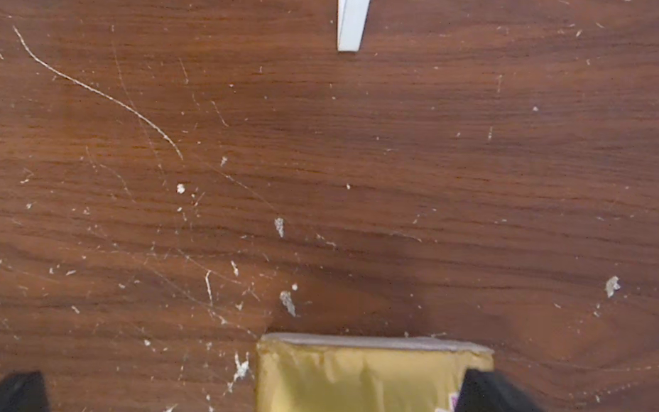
Which one is more distant from the lens: the spot at (228, 30) or the spot at (184, 308)? -> spot at (228, 30)
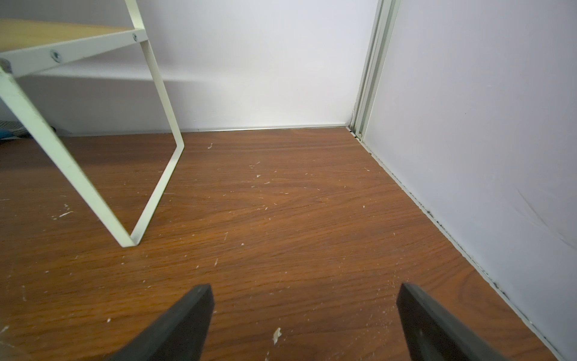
Which one is more distant from the lens: the spot at (402, 298) or the spot at (70, 319)? -> spot at (70, 319)
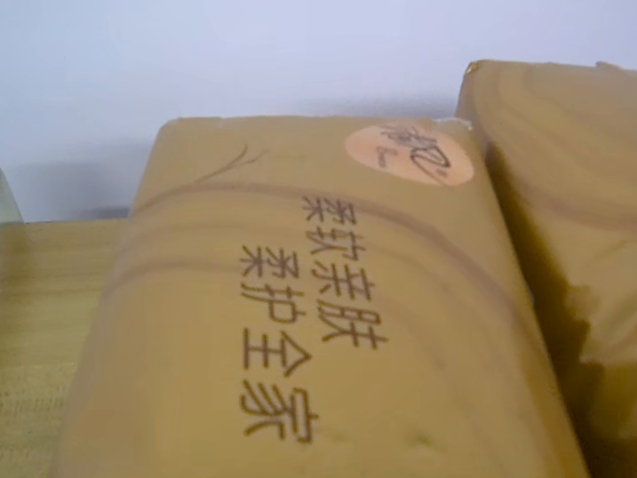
Which one is more distant from the lens: the spot at (136, 128) or the spot at (260, 135)? -> spot at (136, 128)
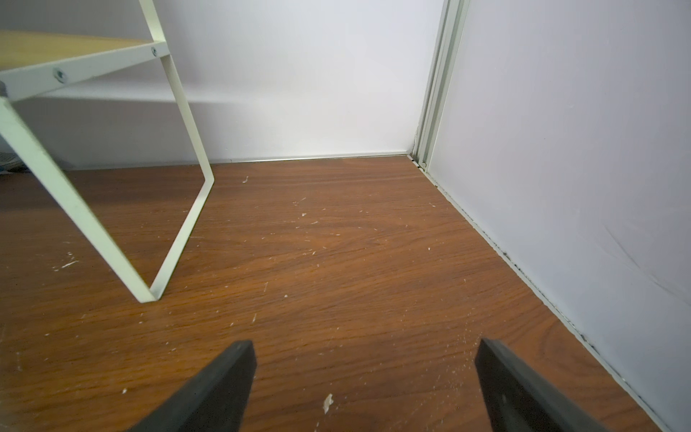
Which one is more distant from the lens: the spot at (357, 19) or the spot at (375, 260)? -> spot at (357, 19)
